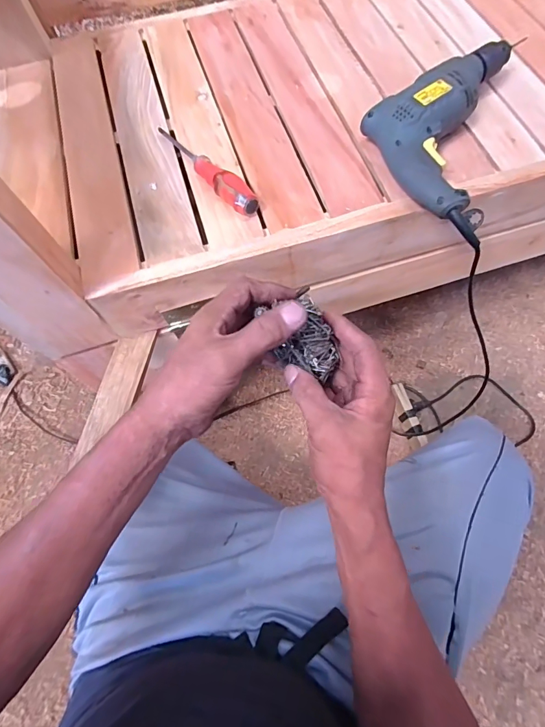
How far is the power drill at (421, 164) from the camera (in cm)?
52.2
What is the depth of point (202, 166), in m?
0.521
